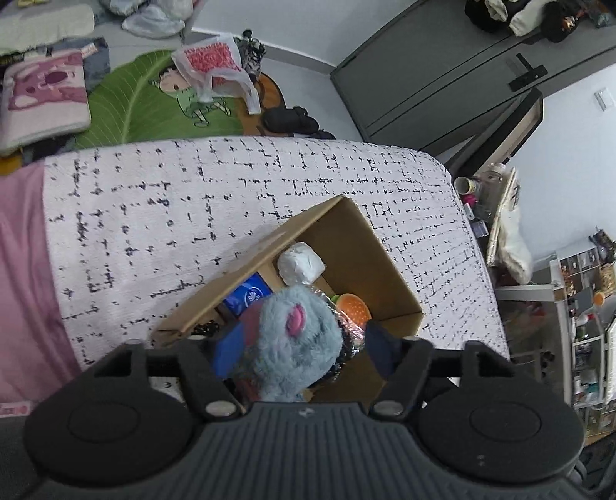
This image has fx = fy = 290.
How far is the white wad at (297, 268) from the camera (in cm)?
29.7
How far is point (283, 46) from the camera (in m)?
1.128
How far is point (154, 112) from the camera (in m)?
0.722
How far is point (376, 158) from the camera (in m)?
0.491
